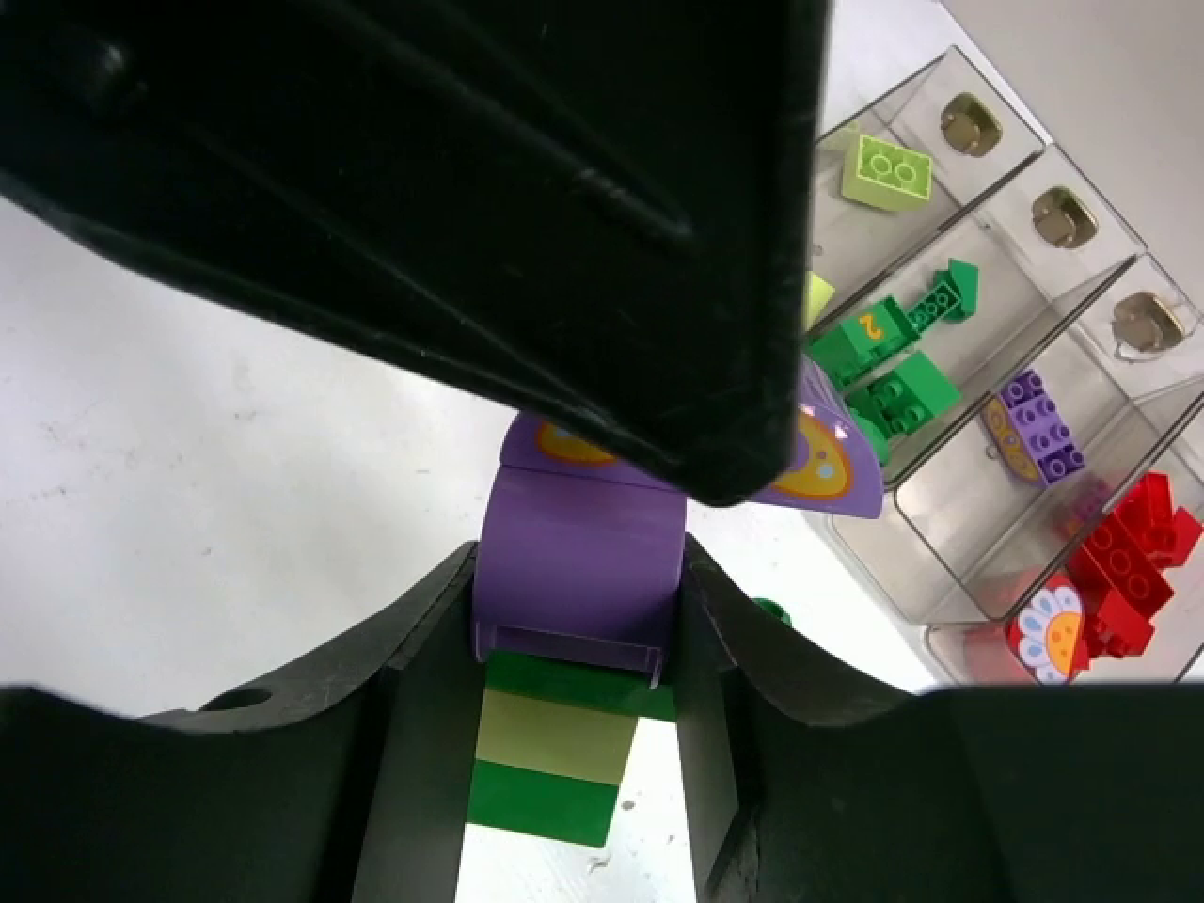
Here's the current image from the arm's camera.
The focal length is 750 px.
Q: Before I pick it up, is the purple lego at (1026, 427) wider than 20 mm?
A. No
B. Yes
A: B. Yes
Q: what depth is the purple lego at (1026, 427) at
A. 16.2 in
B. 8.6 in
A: A. 16.2 in
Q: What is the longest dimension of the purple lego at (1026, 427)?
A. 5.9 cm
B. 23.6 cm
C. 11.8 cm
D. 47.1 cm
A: A. 5.9 cm
